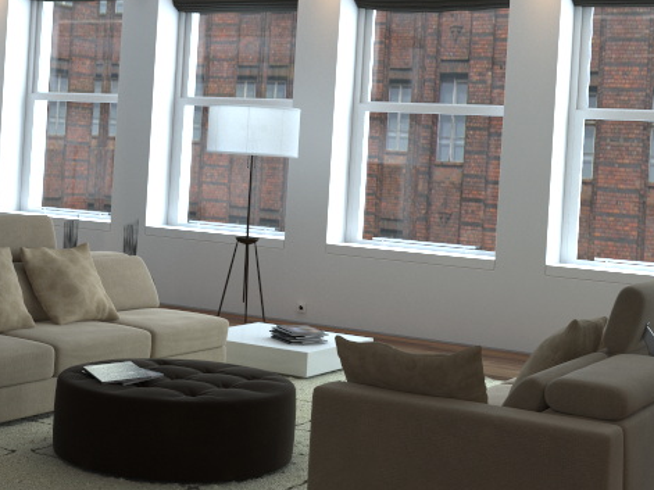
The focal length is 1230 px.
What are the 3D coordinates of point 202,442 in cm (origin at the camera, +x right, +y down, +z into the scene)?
(-50, 78, 496)

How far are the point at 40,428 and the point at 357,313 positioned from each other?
4.48 m

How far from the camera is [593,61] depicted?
9356 mm

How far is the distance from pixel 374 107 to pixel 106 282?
369cm

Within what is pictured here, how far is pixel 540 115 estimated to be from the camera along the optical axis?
9174 millimetres

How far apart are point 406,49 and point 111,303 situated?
417cm

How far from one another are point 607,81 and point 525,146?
804 mm

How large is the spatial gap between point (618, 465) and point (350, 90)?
672 centimetres

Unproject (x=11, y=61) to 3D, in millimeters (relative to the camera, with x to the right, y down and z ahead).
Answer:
(-3061, -1776, 11752)

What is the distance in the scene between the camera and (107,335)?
6.39m

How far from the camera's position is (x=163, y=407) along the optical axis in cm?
493

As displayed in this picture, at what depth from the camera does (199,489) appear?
4.92 meters

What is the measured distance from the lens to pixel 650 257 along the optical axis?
9.18 meters

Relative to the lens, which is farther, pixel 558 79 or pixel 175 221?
pixel 175 221

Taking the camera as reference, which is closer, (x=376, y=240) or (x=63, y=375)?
(x=63, y=375)

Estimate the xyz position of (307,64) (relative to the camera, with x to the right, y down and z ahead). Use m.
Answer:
(-0.16, -1.49, 10.09)

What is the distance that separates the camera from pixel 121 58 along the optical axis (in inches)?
433

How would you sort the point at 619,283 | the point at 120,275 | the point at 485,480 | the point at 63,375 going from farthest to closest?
1. the point at 619,283
2. the point at 120,275
3. the point at 63,375
4. the point at 485,480

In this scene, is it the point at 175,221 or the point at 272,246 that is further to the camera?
the point at 175,221

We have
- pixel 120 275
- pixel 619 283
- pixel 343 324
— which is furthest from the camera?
pixel 343 324

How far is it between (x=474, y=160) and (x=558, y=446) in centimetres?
617

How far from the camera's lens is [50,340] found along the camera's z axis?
6.07m

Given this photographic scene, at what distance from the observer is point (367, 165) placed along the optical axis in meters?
10.2
